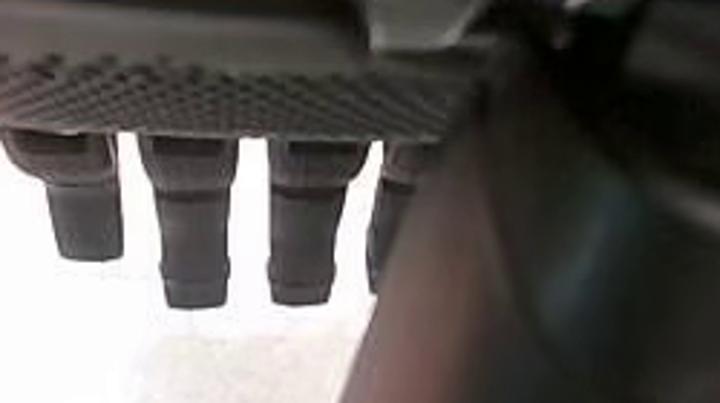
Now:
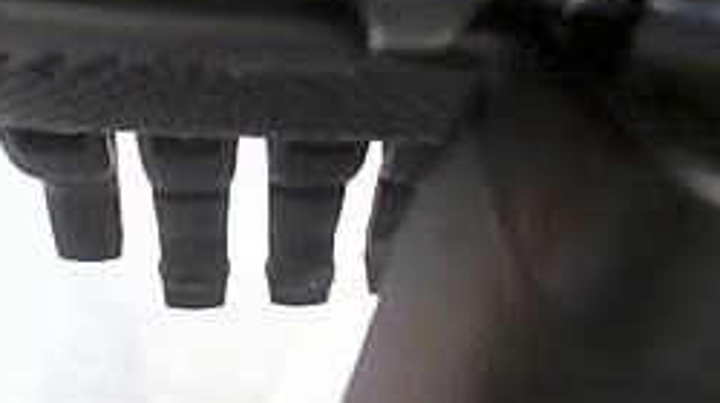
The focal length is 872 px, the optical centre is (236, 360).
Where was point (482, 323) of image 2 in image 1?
on the gripper
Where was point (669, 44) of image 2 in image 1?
on the gripper
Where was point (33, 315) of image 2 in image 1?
out of view
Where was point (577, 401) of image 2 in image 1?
on the gripper
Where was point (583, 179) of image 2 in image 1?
on the gripper
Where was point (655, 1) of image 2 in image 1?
on the gripper
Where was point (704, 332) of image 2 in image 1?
on the gripper
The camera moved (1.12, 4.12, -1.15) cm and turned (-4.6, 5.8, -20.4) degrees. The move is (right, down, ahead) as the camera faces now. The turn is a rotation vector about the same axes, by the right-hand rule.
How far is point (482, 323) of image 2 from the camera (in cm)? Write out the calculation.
Same point in image 1: it moves with the camera, so can't triangulate
Depth ≈ 5.9 cm
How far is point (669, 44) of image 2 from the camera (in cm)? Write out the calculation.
Same point in image 1: it moves with the camera, so can't triangulate
Depth ≈ 5.7 cm
